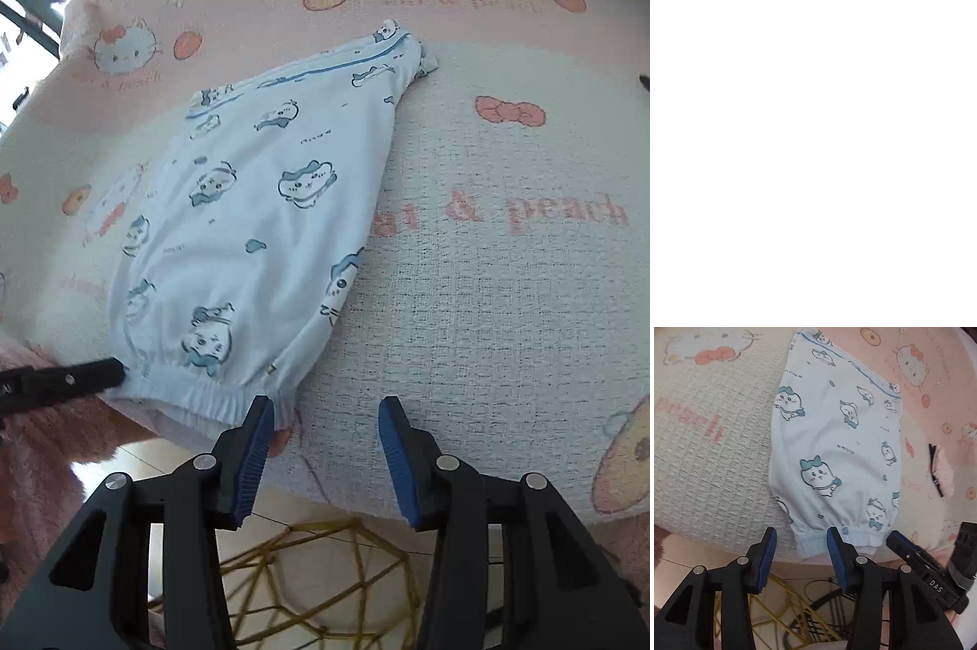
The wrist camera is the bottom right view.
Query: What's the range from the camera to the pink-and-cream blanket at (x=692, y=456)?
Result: Roughly 0.099 metres
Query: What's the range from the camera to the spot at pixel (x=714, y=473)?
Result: Roughly 0.111 metres
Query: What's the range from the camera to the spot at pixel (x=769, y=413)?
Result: Roughly 0.140 metres
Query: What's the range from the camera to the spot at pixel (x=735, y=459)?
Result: Roughly 0.122 metres
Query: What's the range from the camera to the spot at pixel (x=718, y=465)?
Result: Roughly 0.113 metres
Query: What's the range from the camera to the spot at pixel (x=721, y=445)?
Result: Roughly 0.114 metres
